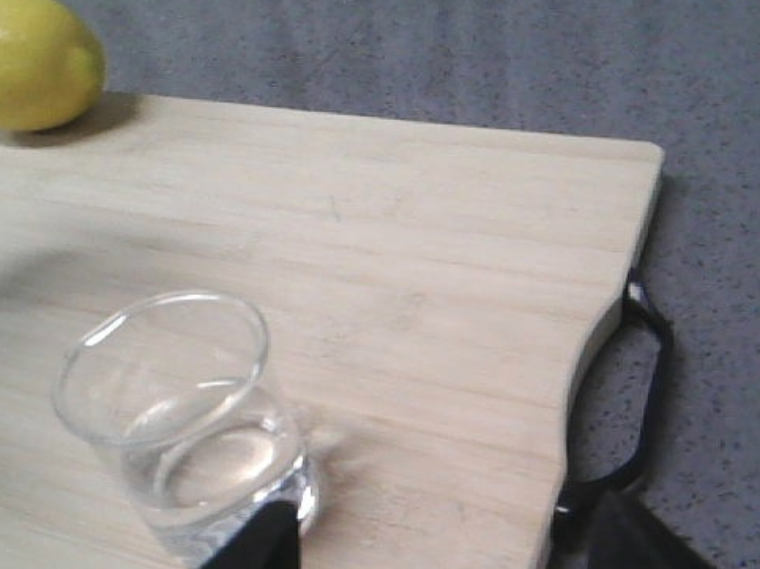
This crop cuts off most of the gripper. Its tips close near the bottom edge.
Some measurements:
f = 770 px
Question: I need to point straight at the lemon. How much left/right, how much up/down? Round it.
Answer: Left: 19 cm, up: 7 cm

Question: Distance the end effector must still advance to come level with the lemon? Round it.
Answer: Approx. 28 cm

